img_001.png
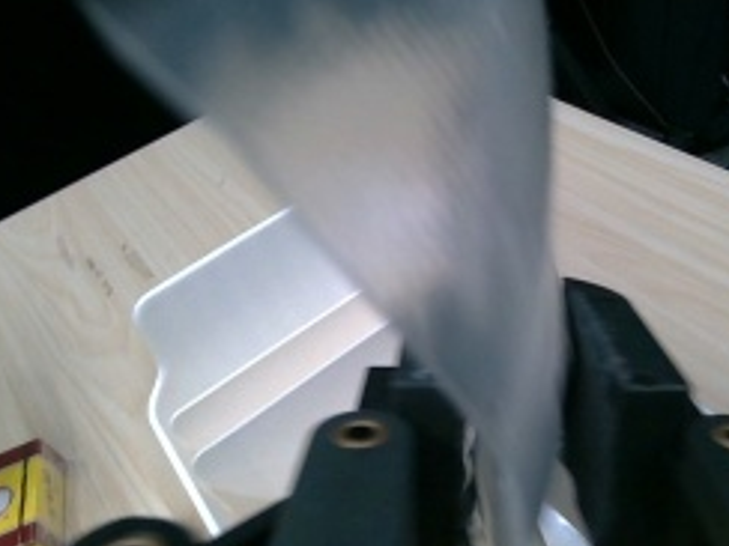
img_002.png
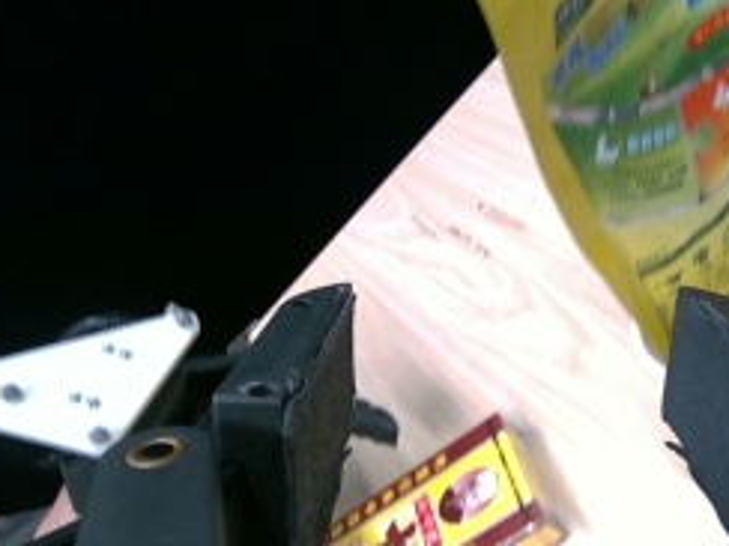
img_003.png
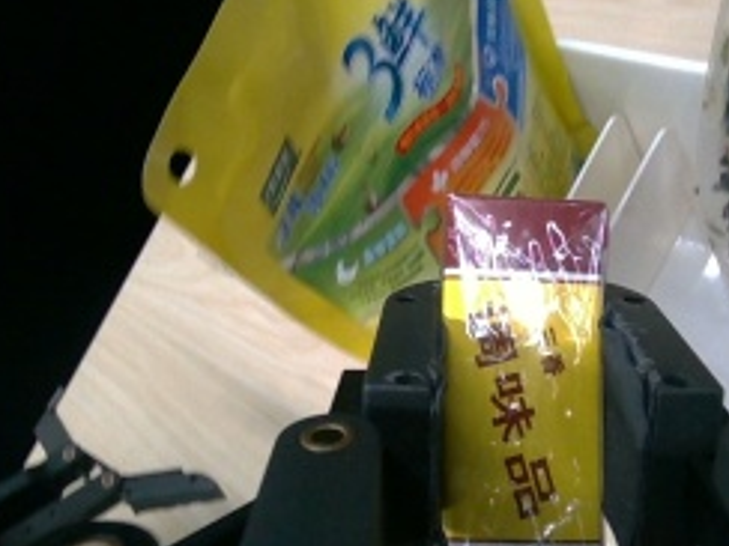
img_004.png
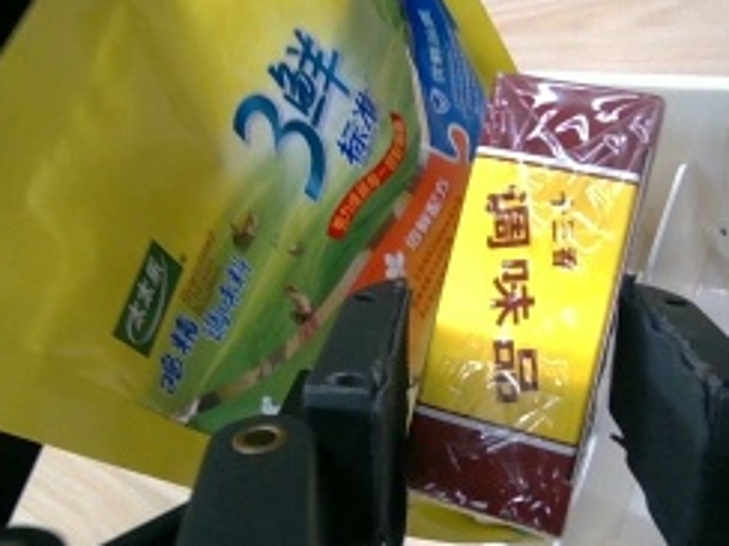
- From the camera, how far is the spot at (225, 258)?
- 12.5 cm
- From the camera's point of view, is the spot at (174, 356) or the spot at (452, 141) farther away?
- the spot at (452, 141)
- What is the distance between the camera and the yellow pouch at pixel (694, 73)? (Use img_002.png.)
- 16.7 cm
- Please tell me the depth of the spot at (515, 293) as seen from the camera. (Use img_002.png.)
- 36.4 cm
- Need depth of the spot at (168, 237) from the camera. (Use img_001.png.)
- 48.0 cm
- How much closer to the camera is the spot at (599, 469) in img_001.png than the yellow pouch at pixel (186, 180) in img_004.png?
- 4.5 cm
